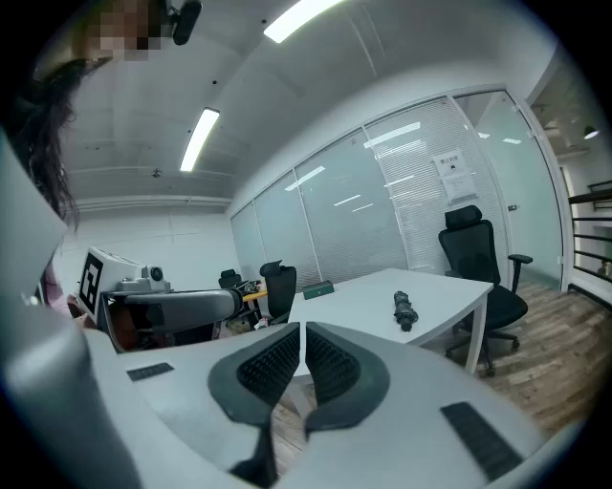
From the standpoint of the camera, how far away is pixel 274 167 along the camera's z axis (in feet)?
6.991

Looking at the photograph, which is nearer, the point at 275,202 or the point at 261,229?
the point at 275,202

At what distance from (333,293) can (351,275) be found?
2.236 feet

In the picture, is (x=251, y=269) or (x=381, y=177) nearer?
(x=381, y=177)

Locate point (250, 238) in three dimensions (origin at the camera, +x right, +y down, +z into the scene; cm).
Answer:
(-111.8, -18.1, 273.4)

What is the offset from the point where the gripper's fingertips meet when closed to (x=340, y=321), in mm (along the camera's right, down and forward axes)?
(164, 289, 514)

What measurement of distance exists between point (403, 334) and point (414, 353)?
476mm

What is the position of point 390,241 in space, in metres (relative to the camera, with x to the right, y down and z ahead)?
(0.851, -0.065, 1.357)

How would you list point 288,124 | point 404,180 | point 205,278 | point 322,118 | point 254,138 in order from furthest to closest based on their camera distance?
point 205,278 > point 254,138 > point 288,124 > point 322,118 > point 404,180

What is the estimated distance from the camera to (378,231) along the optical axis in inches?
55.97

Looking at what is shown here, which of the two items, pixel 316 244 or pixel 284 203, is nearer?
pixel 316 244

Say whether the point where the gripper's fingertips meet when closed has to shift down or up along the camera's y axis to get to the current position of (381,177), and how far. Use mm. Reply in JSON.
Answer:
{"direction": "up", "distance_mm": 781}

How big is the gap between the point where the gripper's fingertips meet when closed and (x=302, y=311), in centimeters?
82.2

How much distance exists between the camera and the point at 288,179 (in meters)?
2.008

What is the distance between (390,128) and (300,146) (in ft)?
3.915

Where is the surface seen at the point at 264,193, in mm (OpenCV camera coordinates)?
(-727, -925, 2335)

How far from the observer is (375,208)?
1.404m

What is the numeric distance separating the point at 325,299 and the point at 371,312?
0.402m

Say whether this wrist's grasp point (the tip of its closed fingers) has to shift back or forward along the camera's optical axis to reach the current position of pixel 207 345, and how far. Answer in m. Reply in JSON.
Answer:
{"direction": "back", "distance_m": 0.039}

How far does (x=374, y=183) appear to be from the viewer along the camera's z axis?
136.7 cm

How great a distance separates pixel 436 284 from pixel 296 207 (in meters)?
1.771

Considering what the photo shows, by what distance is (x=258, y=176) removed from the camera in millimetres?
2372

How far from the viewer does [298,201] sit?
1953mm

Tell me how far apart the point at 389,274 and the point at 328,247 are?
0.828 metres

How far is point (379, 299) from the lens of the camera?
0.730m

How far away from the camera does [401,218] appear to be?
1266 mm

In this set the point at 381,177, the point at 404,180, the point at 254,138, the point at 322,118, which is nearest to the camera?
the point at 404,180
